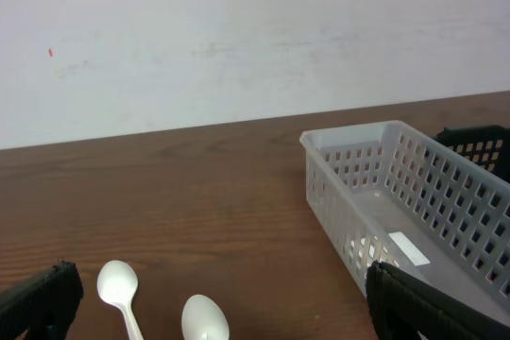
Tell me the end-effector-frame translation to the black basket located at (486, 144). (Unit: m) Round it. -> 0.31 metres to the right, 0.05 metres down, 0.26 metres forward
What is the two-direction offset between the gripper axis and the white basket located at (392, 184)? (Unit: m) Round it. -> 0.21 metres to the right, 0.11 metres down
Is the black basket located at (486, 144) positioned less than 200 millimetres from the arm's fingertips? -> no
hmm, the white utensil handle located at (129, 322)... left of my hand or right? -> left
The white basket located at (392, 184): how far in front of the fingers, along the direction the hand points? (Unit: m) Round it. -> 0.26 metres
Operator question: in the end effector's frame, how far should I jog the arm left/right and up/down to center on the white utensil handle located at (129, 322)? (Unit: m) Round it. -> 0.08 metres to the left, 0.16 metres down
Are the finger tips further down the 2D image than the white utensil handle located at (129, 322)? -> no
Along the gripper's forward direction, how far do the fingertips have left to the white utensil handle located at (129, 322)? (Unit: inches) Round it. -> 4 inches
